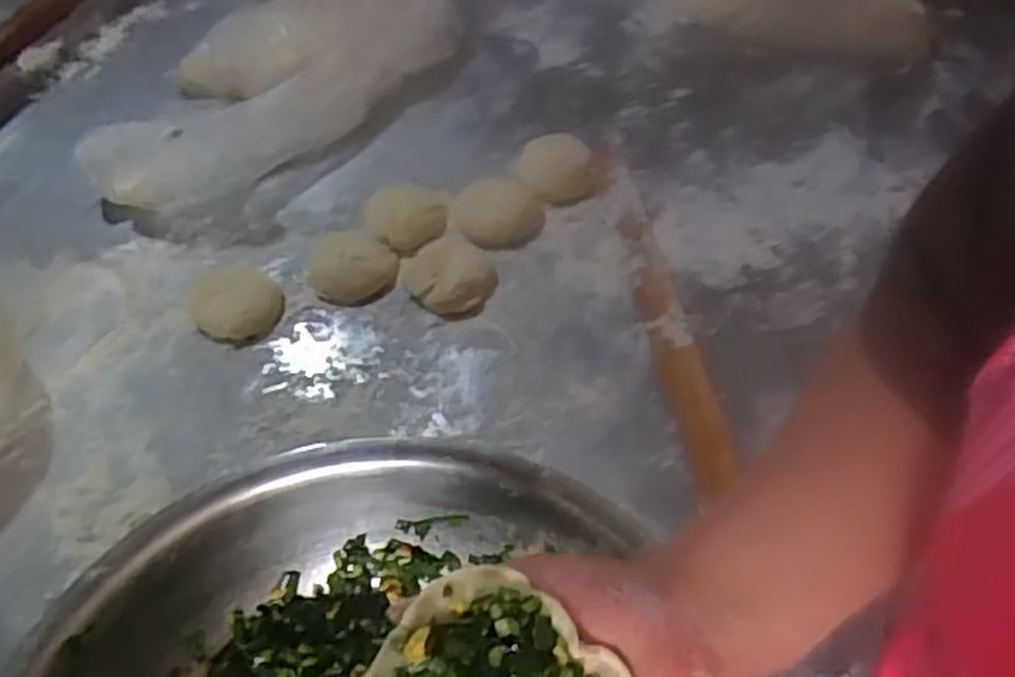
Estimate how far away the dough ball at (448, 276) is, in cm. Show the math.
Opposite edges: (422, 247), (482, 307)
Physical span ~ 6.7 cm
Span in pixels = sqrt((482 - 422)**2 + (307 - 247)**2) = 85 px
Focal length ~ 860 px
Depth = focal length * physical span / span in pixels = 860 * 6.7 / 85 = 67.8 cm
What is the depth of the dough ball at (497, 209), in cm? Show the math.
Opposite edges: (450, 213), (545, 213)
Physical span ~ 7.8 cm
Span in pixels = 545 - 450 = 95 px
Depth = focal length * physical span / span in pixels = 860 * 7.8 / 95 = 70.6 cm
